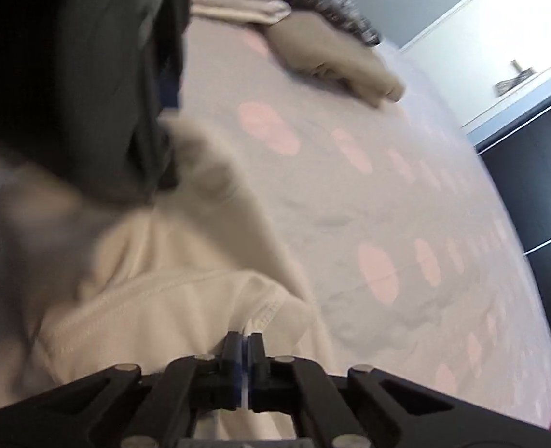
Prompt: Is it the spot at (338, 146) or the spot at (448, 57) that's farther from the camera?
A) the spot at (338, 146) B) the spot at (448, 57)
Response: B)

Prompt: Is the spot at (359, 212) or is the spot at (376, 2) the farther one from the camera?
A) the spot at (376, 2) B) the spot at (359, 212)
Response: A)

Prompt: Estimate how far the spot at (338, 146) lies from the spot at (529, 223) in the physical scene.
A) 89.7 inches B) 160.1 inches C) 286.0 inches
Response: A)

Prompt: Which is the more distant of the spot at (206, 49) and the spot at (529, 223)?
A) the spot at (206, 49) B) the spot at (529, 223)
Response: B)

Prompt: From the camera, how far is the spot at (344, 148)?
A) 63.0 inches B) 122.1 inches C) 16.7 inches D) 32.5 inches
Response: C)

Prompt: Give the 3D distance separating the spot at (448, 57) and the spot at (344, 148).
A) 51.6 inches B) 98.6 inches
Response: B)

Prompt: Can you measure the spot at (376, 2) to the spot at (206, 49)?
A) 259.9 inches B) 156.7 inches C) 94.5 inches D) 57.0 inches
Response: C)

